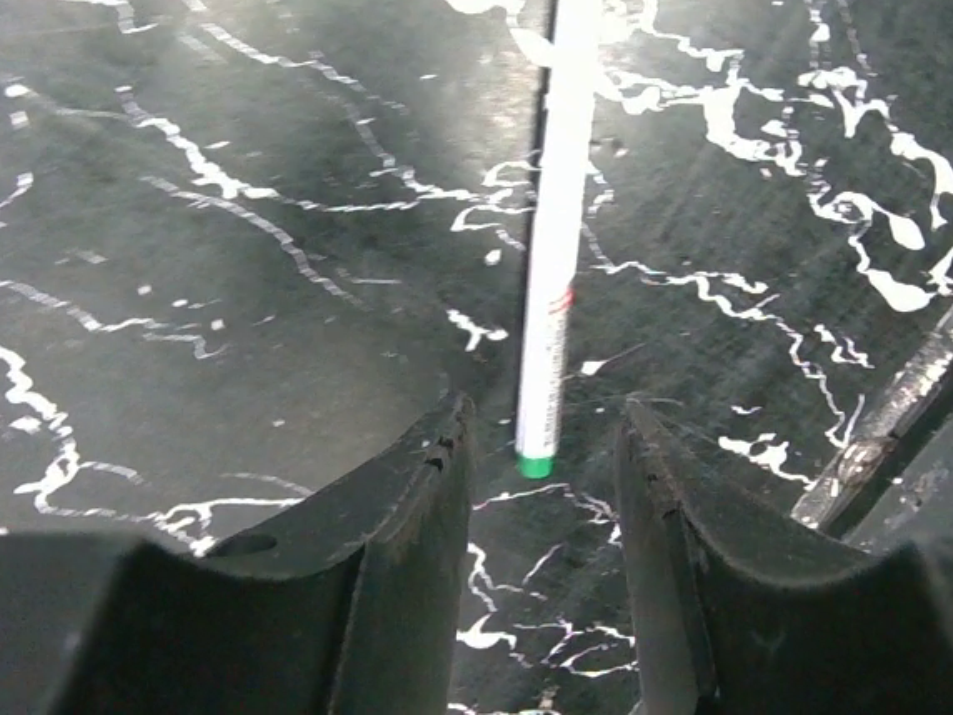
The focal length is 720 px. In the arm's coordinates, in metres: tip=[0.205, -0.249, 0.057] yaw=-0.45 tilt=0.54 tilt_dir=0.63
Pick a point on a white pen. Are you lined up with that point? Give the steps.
White pen: pixel (553, 247)
Where the gripper would land: (501, 330)
Error right in the image ≈ 0.012 m
Error up in the image ≈ 0.023 m
Image right, in the arm's axes = (cos(yaw), sin(yaw)) = (cos(-0.45), sin(-0.45)) = (0.900, -0.435)
Image up, in the arm's axes = (-sin(yaw), cos(yaw)) = (0.435, 0.900)
Move = error right × image right + error up × image up = 0.012 × (0.900, -0.435) + 0.023 × (0.435, 0.900) = (0.021, 0.015) m
Target = tip + move = (0.205, -0.249) + (0.021, 0.015) = (0.226, -0.234) m
Distance to move = √(0.021² + 0.015²) = 0.026 m
Lined up (within 0.02 m)? 0.026 ≥ 0.02, so no
